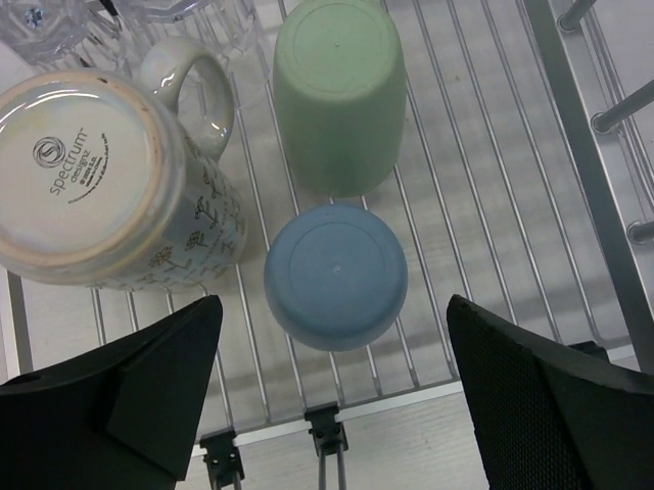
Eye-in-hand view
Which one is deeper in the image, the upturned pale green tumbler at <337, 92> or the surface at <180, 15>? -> surface at <180, 15>
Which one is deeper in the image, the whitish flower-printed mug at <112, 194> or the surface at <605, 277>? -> surface at <605, 277>
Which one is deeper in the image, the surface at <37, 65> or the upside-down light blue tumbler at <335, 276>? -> surface at <37, 65>
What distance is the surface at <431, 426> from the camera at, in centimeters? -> 29.1
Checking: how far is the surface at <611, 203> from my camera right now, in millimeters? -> 99
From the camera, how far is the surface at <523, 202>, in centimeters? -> 31.2
